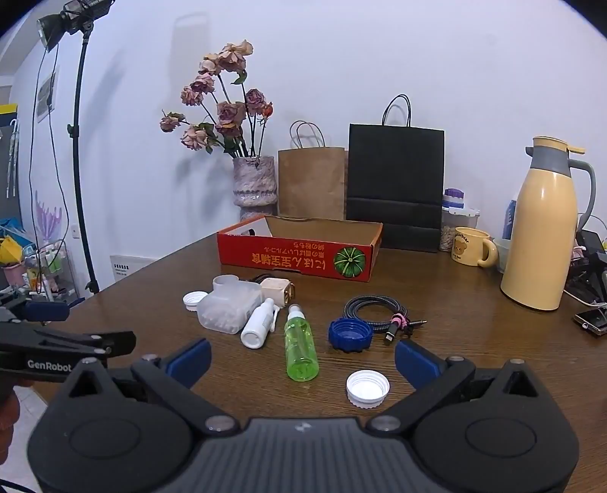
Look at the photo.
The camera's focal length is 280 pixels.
Query: The surface at [387, 134] closer than 300 mm to the lens?
A. No
B. Yes
Result: A. No
Query: Next, the distance between the surface at [346, 222] and the surface at [451, 79].
A. 569 mm
B. 284 mm
C. 141 mm
Result: A. 569 mm
Query: What is the depth value of the surface at [130, 151]?
A. 4861 mm
B. 2860 mm
C. 1683 mm
D. 990 mm
Result: D. 990 mm
Query: Straight-line distance, the surface at [472, 354] to the surface at [390, 269]?
A. 206 mm
B. 94 mm
C. 139 mm
D. 305 mm
Result: D. 305 mm
Query: Please tell me the depth of the surface at [472, 354] as seen from the camera.
A. 306 mm
B. 549 mm
Result: A. 306 mm
